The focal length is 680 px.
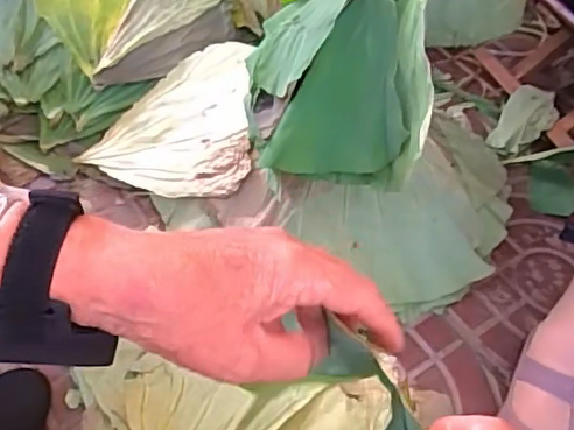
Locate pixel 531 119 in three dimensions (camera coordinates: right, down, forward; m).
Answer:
(0.382, -0.150, 1.058)

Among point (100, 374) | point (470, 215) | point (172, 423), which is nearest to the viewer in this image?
point (172, 423)

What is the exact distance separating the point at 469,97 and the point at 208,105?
0.447 m

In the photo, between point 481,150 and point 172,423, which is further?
point 481,150

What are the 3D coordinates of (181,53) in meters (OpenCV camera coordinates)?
(-0.157, -0.242, 0.992)

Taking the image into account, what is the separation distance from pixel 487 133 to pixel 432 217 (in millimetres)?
290

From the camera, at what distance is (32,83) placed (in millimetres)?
959

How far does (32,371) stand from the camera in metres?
0.762

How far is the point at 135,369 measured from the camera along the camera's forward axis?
2.395 ft

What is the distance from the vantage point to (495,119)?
1085mm

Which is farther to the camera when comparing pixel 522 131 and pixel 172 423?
pixel 522 131

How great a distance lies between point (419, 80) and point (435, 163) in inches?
10.61

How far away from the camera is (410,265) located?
2.794ft

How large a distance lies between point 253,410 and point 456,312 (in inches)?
13.50

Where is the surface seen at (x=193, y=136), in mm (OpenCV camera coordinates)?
(-128, -107, 916)

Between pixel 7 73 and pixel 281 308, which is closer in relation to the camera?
pixel 281 308

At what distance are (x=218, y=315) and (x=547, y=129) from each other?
2.932 ft

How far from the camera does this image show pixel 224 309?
285 millimetres

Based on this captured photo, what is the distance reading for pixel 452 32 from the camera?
2.918ft

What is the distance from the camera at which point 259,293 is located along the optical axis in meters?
0.295

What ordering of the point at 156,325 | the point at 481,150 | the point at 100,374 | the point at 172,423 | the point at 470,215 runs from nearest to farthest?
the point at 156,325 → the point at 172,423 → the point at 100,374 → the point at 470,215 → the point at 481,150

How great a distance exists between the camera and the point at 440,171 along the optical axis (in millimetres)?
881

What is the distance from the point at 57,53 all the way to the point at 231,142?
30.9 cm
